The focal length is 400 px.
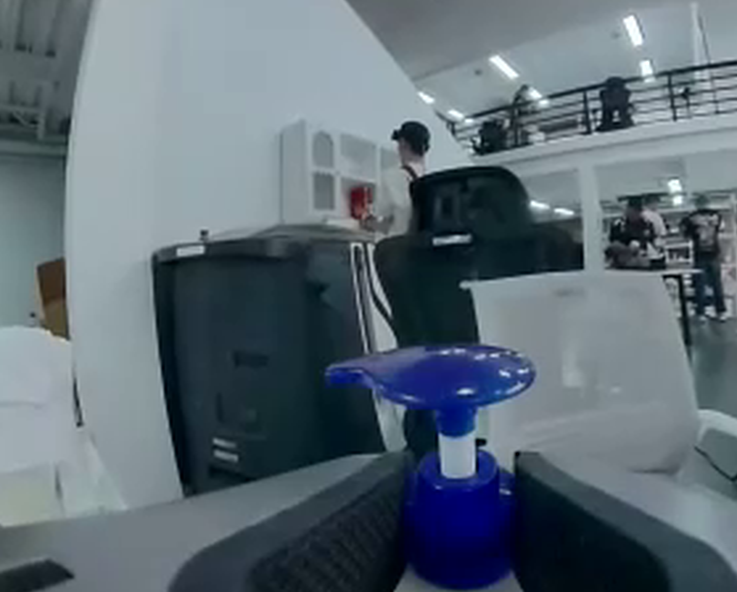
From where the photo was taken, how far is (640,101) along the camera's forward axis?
432.0 cm

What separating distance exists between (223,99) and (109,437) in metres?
1.899

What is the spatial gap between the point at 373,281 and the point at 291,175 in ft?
4.784

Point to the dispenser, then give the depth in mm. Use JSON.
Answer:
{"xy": [458, 527], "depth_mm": 94}

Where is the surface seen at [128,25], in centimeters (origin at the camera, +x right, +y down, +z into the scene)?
(-81.1, -82.6, 107.0)

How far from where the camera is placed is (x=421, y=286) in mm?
970

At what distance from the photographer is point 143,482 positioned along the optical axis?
118.8cm

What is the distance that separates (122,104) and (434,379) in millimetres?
1417

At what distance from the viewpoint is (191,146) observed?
2.101 m

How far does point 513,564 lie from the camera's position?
3.81 inches

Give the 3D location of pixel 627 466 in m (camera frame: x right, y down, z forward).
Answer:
(0.519, 0.372, 0.694)

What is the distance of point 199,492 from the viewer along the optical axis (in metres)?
1.262

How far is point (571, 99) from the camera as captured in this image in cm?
529.0

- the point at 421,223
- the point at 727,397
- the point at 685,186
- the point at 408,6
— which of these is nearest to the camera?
the point at 421,223

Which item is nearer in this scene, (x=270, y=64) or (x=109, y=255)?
(x=109, y=255)

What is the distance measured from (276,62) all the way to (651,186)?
5.177 m

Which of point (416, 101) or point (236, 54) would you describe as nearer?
point (236, 54)

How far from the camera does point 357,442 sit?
1231 millimetres
